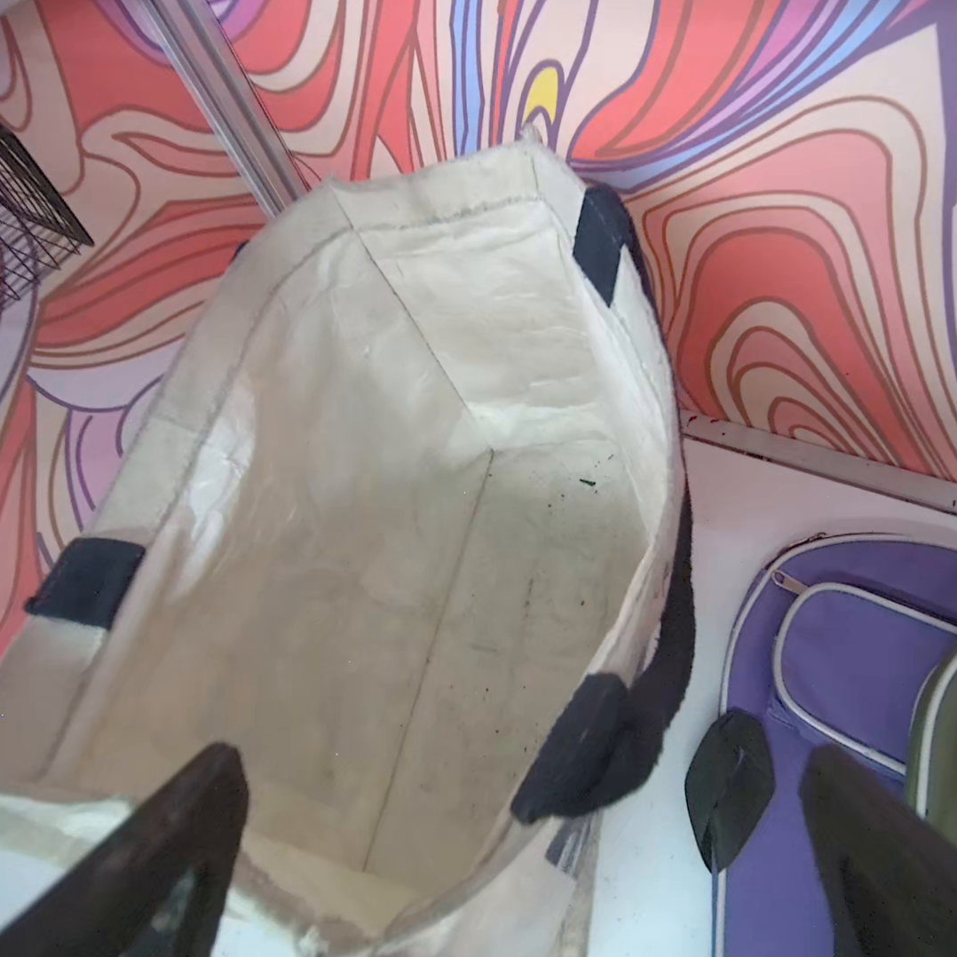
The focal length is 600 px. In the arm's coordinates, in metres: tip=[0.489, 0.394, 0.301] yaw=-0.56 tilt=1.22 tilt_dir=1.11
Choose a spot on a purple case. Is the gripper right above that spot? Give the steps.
Purple case: at (847, 645)
Where the gripper would land: (574, 842)
Error right in the picture ≈ 0.120 m
Error up in the picture ≈ 0.119 m
Picture right, in the arm's axes = (cos(yaw), sin(yaw)) = (cos(-0.56), sin(-0.56)) = (0.847, -0.531)
Picture up, in the arm's axes = (-sin(yaw), cos(yaw)) = (0.531, 0.847)
Move = error right * picture right + error up * picture up = 0.120 * (0.847, -0.531) + 0.119 * (0.531, 0.847) = (0.165, 0.037) m
New position = tip + move = (0.489, 0.394) + (0.165, 0.037) = (0.654, 0.431) m
Distance to move = sqrt(0.165^2 + 0.037^2) = 0.169 m
Lined up (within 0.02 m)? 0.169 >= 0.02, so no
